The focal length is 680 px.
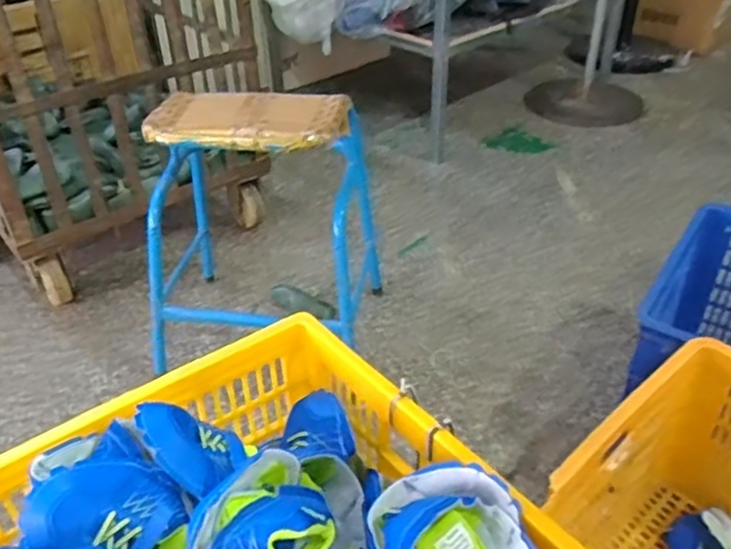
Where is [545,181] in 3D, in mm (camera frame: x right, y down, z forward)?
(521, -269, 1957)

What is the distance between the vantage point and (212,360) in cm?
80.9

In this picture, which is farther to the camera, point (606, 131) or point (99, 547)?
point (606, 131)

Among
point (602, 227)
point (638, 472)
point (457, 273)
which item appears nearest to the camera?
point (638, 472)

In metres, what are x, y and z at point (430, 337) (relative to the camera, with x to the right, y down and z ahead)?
(0.139, 0.135, 1.451)

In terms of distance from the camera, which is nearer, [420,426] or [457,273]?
[420,426]

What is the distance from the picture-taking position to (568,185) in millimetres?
1936

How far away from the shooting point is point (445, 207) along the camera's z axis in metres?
2.007

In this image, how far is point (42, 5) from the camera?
1230 mm

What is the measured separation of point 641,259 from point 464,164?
2.349 ft

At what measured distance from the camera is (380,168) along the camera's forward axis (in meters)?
2.078

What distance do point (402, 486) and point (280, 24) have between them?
76.10 inches

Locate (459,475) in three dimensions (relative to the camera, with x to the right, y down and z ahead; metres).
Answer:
(0.086, 0.184, 0.621)

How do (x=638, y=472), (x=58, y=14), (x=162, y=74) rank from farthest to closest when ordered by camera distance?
(x=162, y=74)
(x=58, y=14)
(x=638, y=472)

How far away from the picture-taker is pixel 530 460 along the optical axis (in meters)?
1.165

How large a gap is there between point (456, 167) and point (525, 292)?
71.0 centimetres

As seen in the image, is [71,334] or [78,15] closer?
[78,15]

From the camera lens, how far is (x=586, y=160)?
85.79 inches

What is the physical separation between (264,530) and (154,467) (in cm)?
15.5

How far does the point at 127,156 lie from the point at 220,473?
3.229 feet

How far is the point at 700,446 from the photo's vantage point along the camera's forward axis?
1009 mm

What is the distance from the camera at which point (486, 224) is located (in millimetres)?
1766

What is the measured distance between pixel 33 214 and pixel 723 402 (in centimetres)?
128.3
